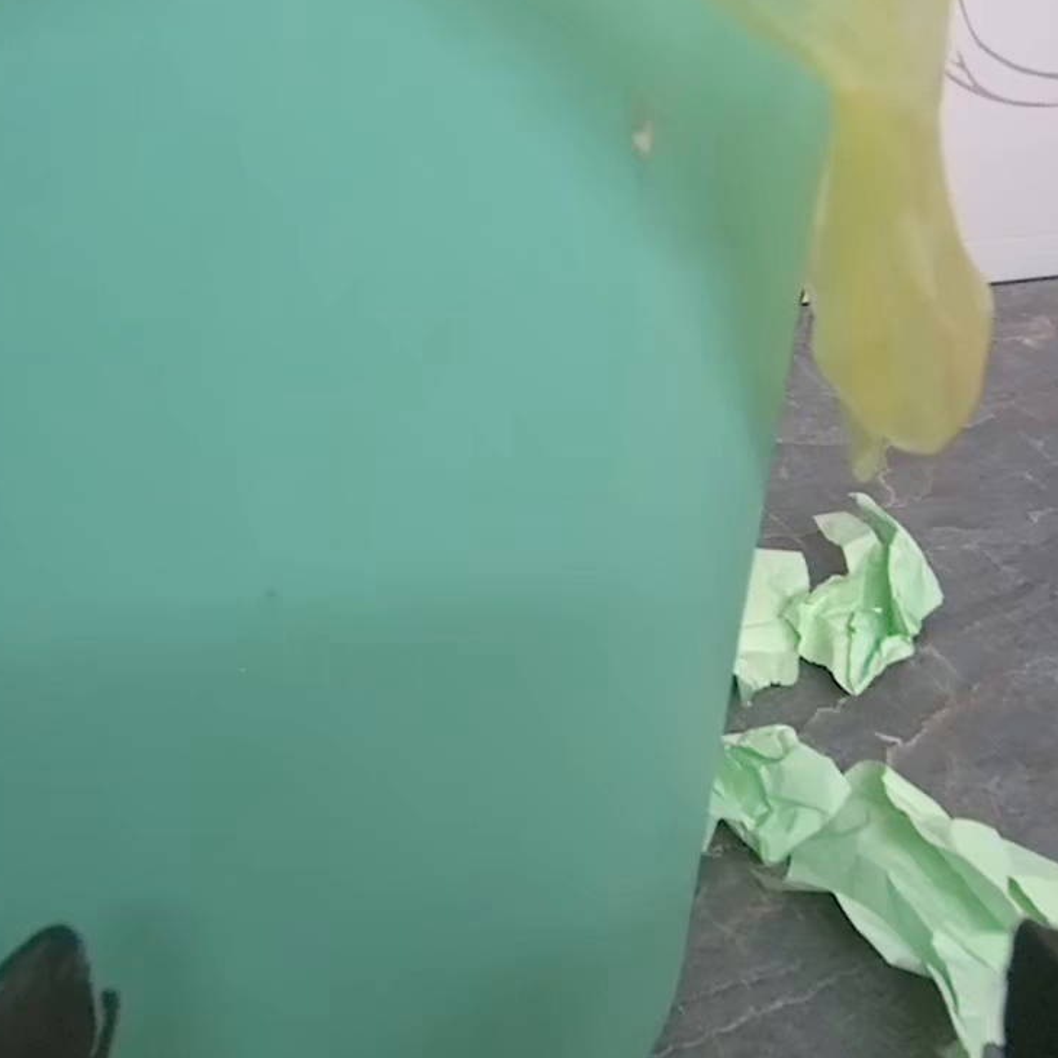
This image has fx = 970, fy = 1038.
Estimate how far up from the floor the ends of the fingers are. About 13.3 centimetres.
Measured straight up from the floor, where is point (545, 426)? About 17.4 centimetres.
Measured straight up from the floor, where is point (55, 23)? About 21.3 centimetres.
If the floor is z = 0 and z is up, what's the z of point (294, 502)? About 17.0 centimetres.
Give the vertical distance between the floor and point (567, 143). About 20.1 centimetres.
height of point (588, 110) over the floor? About 20.4 centimetres.
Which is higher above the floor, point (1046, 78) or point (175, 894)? Point (175, 894).
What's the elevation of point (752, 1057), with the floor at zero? About 0.0 centimetres.
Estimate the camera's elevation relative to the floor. About 22.5 centimetres.
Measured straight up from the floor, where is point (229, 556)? About 16.5 centimetres.
